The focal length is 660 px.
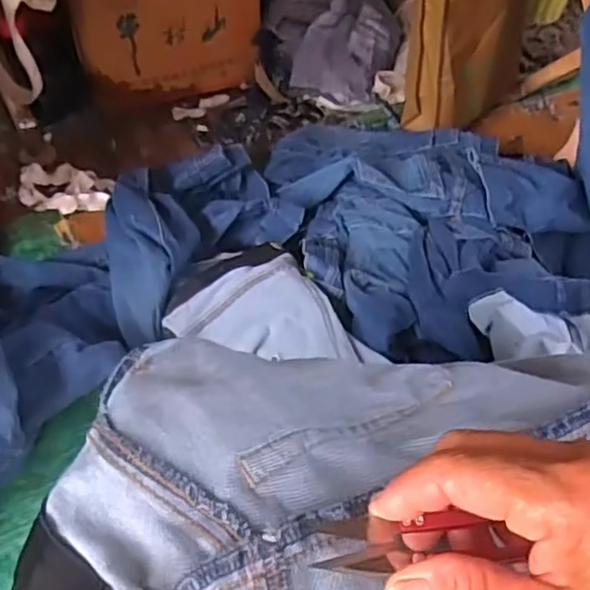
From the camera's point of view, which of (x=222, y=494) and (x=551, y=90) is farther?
(x=551, y=90)

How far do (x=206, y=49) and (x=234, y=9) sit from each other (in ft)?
0.266

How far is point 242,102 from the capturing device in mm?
1188

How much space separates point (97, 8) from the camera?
101.1cm

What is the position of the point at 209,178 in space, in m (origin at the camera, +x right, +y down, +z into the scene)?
(-0.127, -0.175, 0.987)

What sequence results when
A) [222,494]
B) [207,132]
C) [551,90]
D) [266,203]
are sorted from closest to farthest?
[222,494] → [266,203] → [207,132] → [551,90]

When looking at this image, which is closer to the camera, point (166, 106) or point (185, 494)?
point (185, 494)

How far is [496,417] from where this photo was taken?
1.033ft

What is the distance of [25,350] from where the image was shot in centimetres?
70.6

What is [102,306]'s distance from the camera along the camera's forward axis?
0.816 meters

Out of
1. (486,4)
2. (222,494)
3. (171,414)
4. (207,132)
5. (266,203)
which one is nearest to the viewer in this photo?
(222,494)

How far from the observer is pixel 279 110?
1.171 meters

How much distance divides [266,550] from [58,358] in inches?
20.60

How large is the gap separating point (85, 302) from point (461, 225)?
484 millimetres

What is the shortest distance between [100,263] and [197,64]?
18.69 inches

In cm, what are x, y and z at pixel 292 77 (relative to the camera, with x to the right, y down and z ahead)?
(-0.5, -39.7, 120.1)

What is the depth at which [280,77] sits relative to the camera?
121.3 cm

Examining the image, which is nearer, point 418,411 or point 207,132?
point 418,411

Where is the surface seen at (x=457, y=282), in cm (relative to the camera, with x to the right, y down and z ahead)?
(18.8, -1.4, 76.2)

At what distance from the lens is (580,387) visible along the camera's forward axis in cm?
32.1

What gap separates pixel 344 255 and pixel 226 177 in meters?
0.244

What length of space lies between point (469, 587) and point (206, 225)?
72.5 centimetres

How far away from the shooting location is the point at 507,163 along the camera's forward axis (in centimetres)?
91.6
